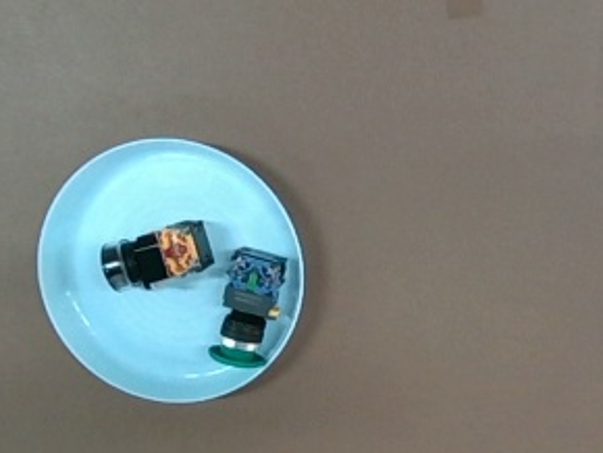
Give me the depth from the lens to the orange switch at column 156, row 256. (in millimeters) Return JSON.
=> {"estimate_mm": 562}
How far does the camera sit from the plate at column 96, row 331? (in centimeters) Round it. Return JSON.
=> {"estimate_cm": 61}
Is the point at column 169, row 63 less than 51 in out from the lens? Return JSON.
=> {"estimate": true}
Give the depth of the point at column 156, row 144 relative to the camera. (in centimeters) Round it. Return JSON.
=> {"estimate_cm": 57}
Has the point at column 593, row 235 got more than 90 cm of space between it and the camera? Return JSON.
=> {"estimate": false}
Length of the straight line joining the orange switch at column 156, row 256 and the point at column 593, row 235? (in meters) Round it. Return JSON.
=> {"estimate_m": 0.30}
